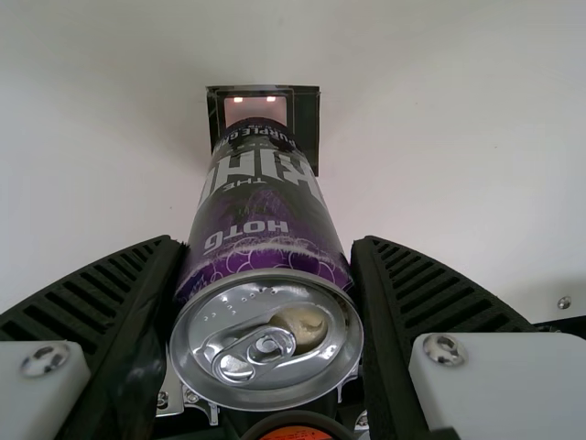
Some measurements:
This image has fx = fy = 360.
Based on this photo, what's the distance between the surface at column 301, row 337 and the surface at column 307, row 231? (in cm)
It comes to 3.1 cm.
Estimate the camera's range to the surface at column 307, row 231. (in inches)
Somewhere near 4.2 in.
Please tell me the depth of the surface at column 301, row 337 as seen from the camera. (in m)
That's 0.102 m.
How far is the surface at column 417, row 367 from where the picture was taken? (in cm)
Its depth is about 6.6 cm.
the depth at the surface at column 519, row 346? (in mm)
67 mm from the camera.
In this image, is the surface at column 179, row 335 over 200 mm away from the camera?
No.
